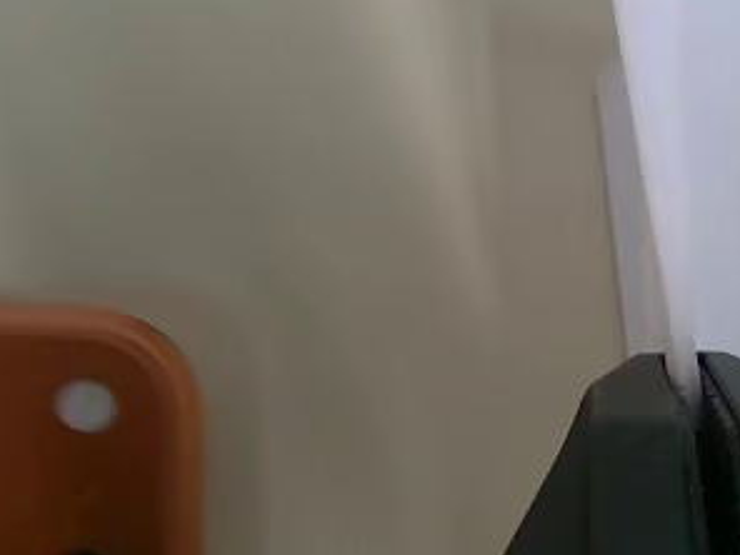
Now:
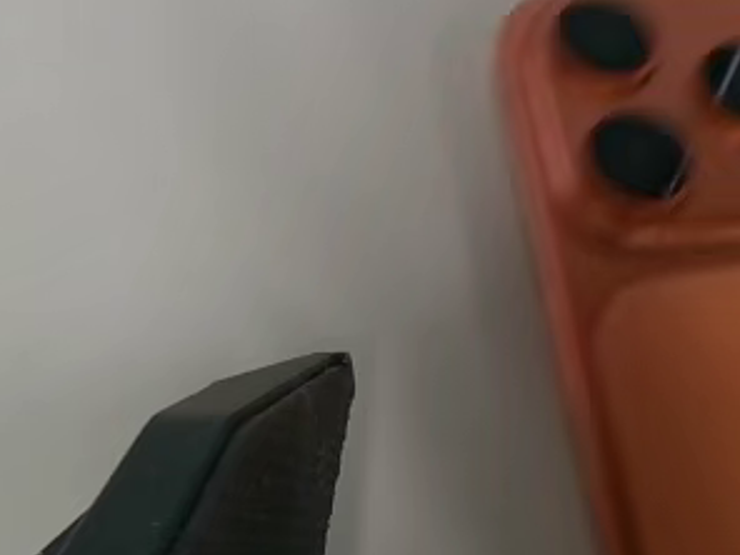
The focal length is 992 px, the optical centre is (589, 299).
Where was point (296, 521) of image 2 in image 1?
on the gripper
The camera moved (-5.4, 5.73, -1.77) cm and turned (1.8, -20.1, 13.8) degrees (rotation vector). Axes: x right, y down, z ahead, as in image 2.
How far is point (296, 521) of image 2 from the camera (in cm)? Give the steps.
In image 1: it moves with the camera, so can't triangulate
Depth: about 8.5 cm
